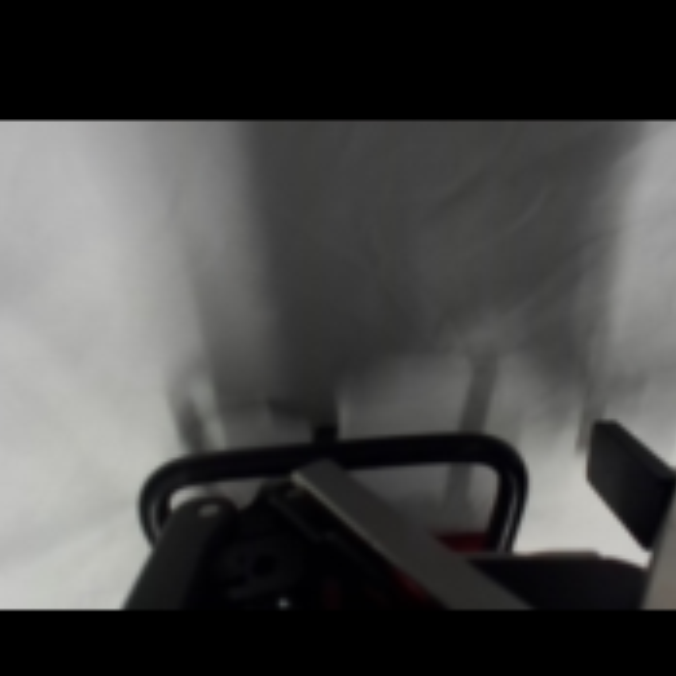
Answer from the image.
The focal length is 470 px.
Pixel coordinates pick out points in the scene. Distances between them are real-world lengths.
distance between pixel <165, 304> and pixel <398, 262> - 2.7 inches
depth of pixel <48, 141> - 5.0 inches
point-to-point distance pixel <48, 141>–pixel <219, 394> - 3.1 inches
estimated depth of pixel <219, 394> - 6.0 inches
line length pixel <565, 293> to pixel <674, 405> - 2.4 inches
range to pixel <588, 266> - 5.4 inches
